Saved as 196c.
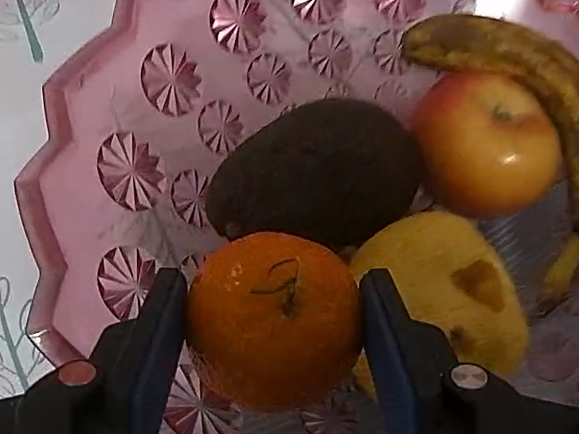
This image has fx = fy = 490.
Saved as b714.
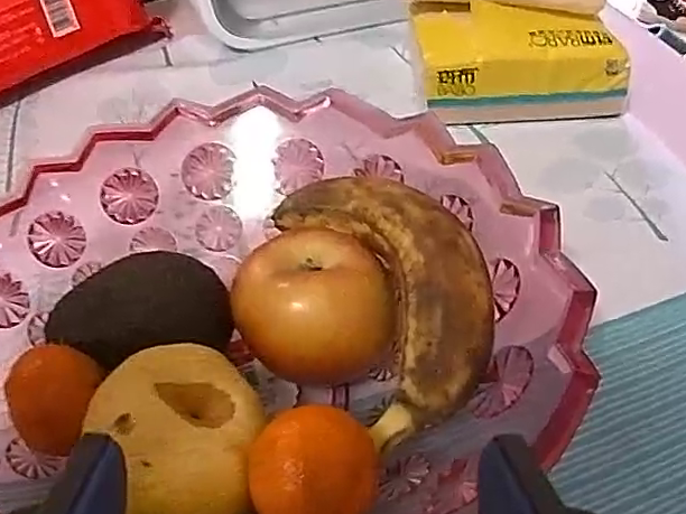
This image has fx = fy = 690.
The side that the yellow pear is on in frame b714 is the left.
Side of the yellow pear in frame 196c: right.
